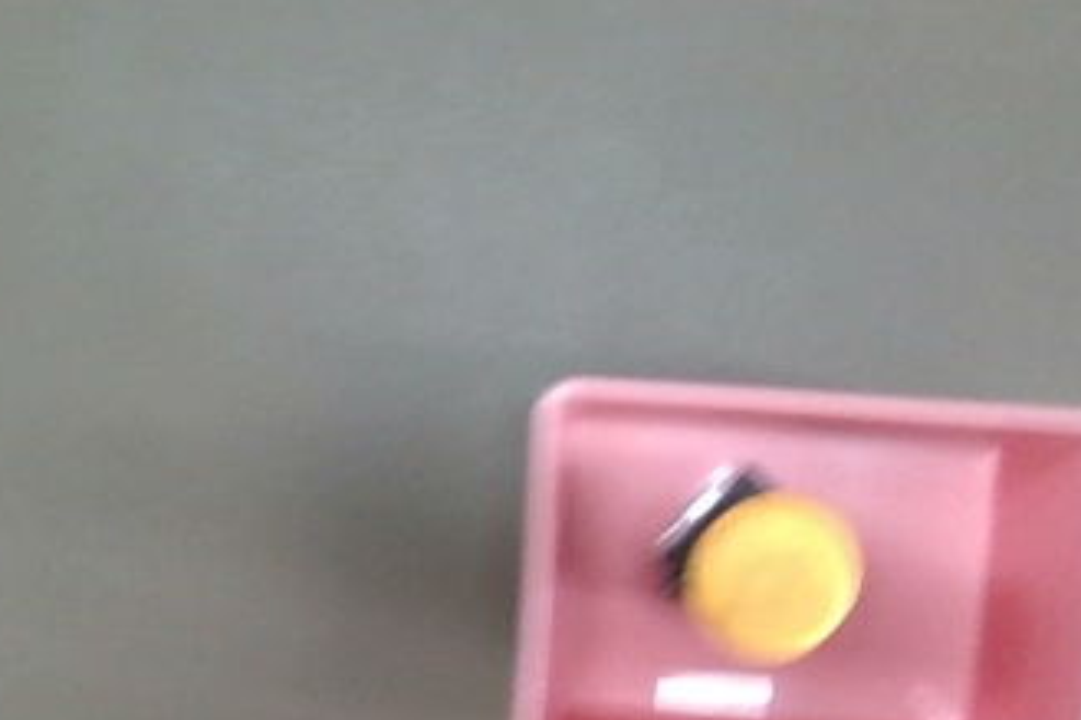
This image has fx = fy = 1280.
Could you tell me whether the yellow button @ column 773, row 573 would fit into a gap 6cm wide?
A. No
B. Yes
B
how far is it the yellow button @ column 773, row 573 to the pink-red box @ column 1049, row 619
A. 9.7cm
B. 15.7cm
A
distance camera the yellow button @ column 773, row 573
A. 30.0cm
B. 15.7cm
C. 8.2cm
A
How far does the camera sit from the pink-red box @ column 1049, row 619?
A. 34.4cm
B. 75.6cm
A
